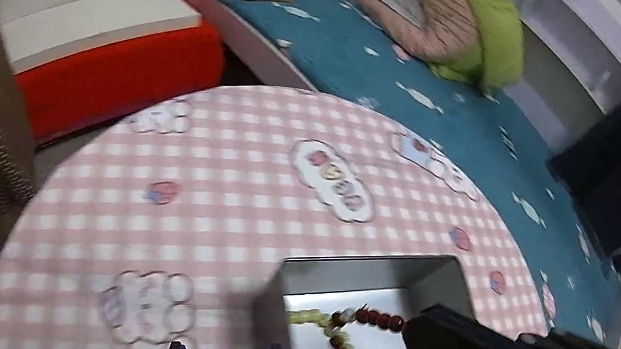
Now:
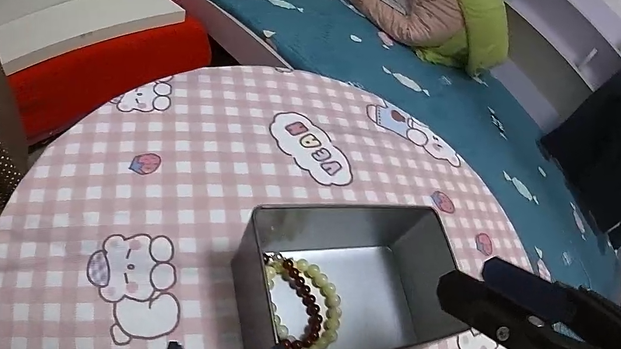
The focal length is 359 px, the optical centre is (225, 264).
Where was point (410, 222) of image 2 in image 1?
[431, 268]
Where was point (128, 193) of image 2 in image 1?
[143, 224]
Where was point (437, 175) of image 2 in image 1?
[456, 210]
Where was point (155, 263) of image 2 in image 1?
[171, 303]
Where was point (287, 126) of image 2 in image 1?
[309, 156]
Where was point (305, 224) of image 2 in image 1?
[327, 270]
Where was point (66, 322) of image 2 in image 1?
out of view
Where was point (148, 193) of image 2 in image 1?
[165, 226]
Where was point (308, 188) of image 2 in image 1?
[329, 225]
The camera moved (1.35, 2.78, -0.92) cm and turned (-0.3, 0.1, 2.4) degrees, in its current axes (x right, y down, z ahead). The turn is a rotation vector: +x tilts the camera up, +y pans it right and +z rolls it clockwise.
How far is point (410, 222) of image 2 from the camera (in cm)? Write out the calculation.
Match in image 1: (431, 268)
Lens distortion: too large to triangulate
Estimated depth ≈ 24.3 cm
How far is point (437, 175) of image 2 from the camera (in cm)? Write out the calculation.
Match in image 1: (456, 210)
Lens distortion: too large to triangulate
Estimated depth ≈ 34.1 cm
